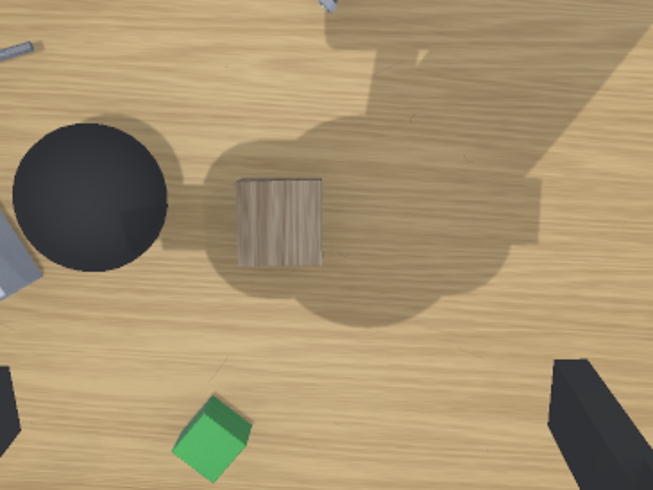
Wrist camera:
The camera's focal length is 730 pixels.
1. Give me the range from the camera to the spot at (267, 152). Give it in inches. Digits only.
12.1
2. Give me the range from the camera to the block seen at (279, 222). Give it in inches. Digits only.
11.5
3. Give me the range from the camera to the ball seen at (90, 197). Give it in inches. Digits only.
10.0
